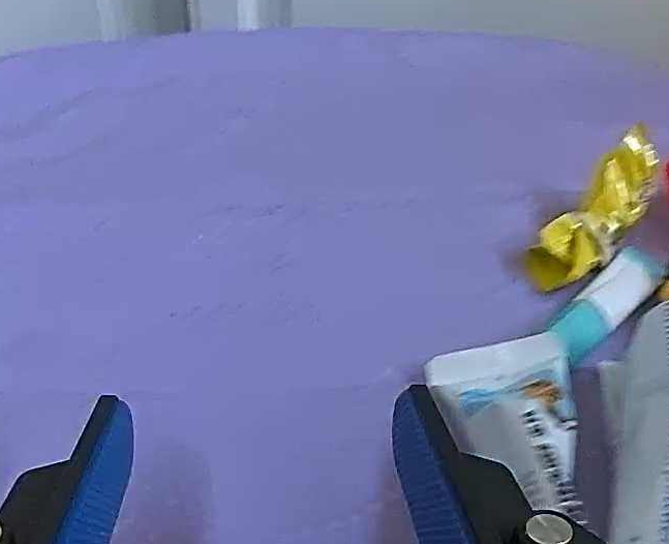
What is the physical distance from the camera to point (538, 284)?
0.231 m

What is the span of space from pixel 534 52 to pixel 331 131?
18.0 centimetres

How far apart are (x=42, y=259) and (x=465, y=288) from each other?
0.543 feet

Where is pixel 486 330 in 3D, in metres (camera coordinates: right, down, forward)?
(0.053, 0.020, 0.215)

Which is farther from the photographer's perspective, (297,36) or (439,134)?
(297,36)

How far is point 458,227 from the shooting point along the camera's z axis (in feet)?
0.844

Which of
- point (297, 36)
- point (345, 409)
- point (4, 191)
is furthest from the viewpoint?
point (297, 36)

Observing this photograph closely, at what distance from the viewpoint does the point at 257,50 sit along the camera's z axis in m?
0.379

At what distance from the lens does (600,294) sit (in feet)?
0.699

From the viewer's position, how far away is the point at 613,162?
247 millimetres

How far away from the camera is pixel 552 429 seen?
0.494 feet

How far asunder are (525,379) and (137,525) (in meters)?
0.116

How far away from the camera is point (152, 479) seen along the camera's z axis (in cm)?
16.9

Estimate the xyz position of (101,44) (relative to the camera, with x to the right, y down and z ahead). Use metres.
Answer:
(-0.153, -0.152, 0.383)

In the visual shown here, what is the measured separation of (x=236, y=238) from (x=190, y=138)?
85 mm

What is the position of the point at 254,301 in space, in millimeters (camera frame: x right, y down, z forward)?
(-28, 10, 223)

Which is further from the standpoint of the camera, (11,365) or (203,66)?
(203,66)

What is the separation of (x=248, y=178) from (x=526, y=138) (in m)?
0.145

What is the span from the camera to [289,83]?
0.350 metres

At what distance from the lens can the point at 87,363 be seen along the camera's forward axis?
198 millimetres

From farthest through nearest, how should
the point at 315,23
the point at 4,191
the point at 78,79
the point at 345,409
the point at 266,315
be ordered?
1. the point at 315,23
2. the point at 78,79
3. the point at 4,191
4. the point at 266,315
5. the point at 345,409

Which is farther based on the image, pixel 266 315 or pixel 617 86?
pixel 617 86

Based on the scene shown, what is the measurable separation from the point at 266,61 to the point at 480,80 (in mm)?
129
